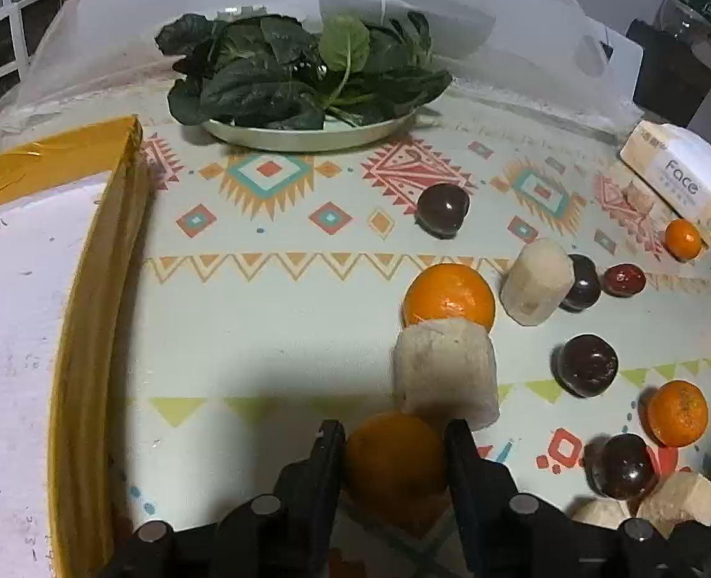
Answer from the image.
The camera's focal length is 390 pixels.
**Question:** What distance is pixel (x=218, y=337) from the camera at? Use a full sentence.
**Answer:** Looking through the camera, pixel (x=218, y=337) is about 14.9 centimetres away.

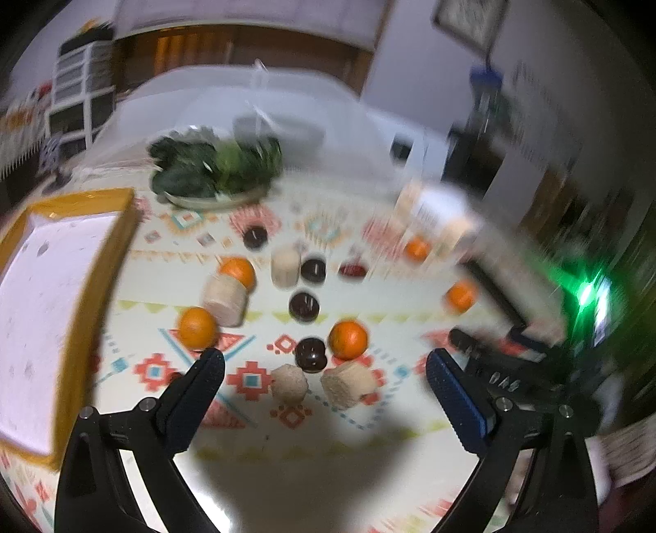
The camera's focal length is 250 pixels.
**Question:** What distance is pixel (x=458, y=295) from the camera at? Use a full sentence.
**Answer:** Looking through the camera, pixel (x=458, y=295) is about 27.8 centimetres away.

